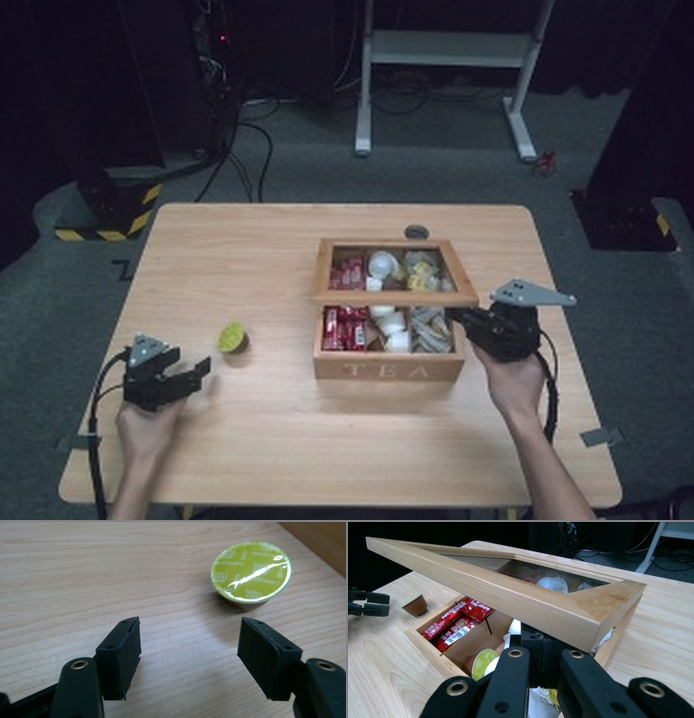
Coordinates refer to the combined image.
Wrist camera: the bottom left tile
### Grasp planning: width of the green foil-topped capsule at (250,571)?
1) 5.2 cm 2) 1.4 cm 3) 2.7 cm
1

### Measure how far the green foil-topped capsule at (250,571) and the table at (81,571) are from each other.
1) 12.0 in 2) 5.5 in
2

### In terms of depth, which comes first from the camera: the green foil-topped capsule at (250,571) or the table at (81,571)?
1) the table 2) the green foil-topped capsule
2

